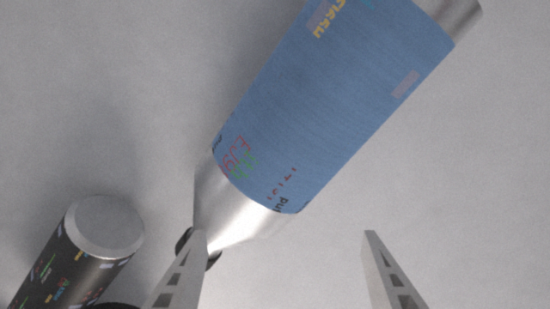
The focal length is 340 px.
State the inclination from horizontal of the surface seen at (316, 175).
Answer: 23 degrees
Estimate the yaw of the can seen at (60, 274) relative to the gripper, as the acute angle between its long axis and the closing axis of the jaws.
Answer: 51 degrees
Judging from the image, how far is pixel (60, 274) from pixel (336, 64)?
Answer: 21.5 centimetres
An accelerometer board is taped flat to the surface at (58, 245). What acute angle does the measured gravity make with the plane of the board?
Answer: 44 degrees
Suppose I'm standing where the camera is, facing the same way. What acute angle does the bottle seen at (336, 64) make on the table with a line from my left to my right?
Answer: 55 degrees
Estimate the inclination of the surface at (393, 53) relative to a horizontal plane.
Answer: 1 degree
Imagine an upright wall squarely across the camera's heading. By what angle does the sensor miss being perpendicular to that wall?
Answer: 31 degrees
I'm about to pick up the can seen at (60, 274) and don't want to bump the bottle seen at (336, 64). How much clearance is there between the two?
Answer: 2.5 centimetres
